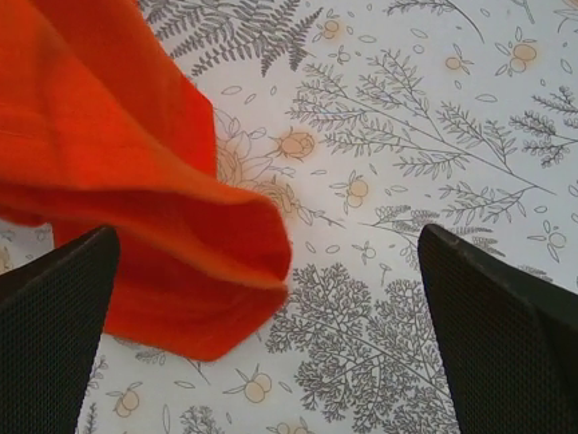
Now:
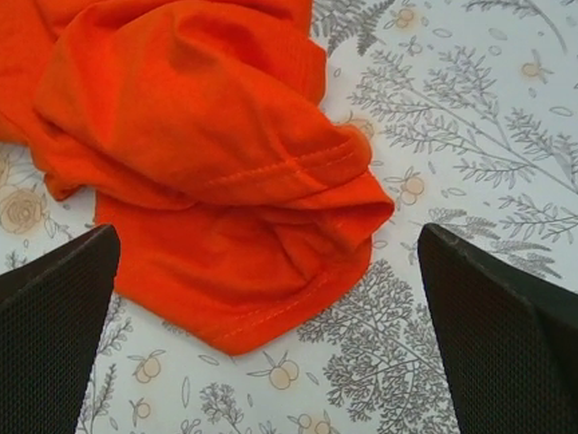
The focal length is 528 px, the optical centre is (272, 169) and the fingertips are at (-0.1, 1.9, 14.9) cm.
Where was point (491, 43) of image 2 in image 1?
[414, 42]
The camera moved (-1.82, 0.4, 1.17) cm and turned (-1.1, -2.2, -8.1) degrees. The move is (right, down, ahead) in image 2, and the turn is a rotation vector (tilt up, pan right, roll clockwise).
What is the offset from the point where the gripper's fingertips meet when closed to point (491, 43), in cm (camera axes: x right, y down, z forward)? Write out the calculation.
Same point in image 1: (414, 42)
Lens distortion: small
Corrected for the turn = (414, 42) rotated by (1.1, 2.2, 8.1) degrees = (454, 53)
Shift in x = 454 - 491 = -37 px
Pixels from centre = 454 - 272 = 182 px
Depth = (focal length * move right - pixels from centre * move ahead) / shift = (528 * (-1.82) - 182 * 1.17) / (-37) = (-960.96 - 212.94) / (-37) = -1173.9 / (-37) = 31.7 cm
Right of the camera: about 13.3 cm
Down from the camera: about -7.6 cm
Offset = (right, down, depth) - fingertips = (13.3, -7.6, 31.7) - (-0.1, 1.9, 14.9) = (13.4, -9.5, 16.8) cm
Between the fingers? no
